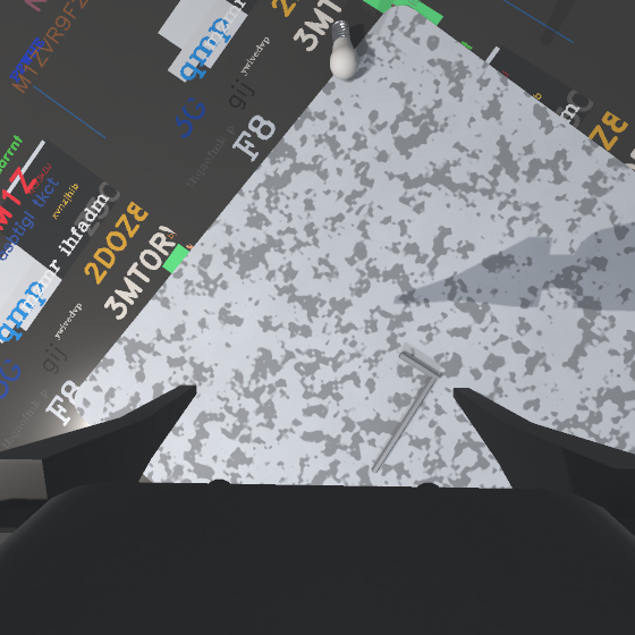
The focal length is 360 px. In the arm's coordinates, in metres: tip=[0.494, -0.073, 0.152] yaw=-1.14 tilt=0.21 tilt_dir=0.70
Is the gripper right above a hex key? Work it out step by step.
Hex key: pixel (411, 409)
Where the gripper would land: (332, 362)
Offset right in the picture ≈ 0.052 m
Offset up in the picture ≈ -0.031 m
Picture right, in the arm's axes = (cos(yaw), sin(yaw)) = (cos(-1.14), sin(-1.14)) = (0.418, -0.909)
Picture up, in the arm's axes = (-sin(yaw), cos(yaw)) = (0.909, 0.418)
Move = offset right * picture right + offset up * picture up = 0.052 * (0.418, -0.909) + (-0.031) * (0.909, 0.418) = (-0.006, -0.060) m
New position = tip + move = (0.494, -0.073) + (-0.006, -0.060) = (0.488, -0.133) m
Length of the move = sqrt((-0.006)^2 + (-0.060)^2) = 0.060 m
Lined up (within 0.02 m)? 0.060 >= 0.02, so no
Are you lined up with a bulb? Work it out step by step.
Bulb: pixel (343, 52)
Where the gripper would land: (332, 362)
Offset right in the picture ≈ 0.005 m
Offset up in the picture ≈ 0.201 m
Picture right, in the arm's axes = (cos(yaw), sin(yaw)) = (cos(-1.14), sin(-1.14)) = (0.418, -0.909)
Picture up, in the arm's axes = (-sin(yaw), cos(yaw)) = (0.909, 0.418)
Move = offset right * picture right + offset up * picture up = 0.005 * (0.418, -0.909) + 0.201 * (0.909, 0.418) = (0.185, 0.079) m
New position = tip + move = (0.494, -0.073) + (0.185, 0.079) = (0.679, 0.006) m
Length of the move = sqrt(0.185^2 + 0.079^2) = 0.201 m
Lined up (within 0.02 m)? 0.201 >= 0.02, so no
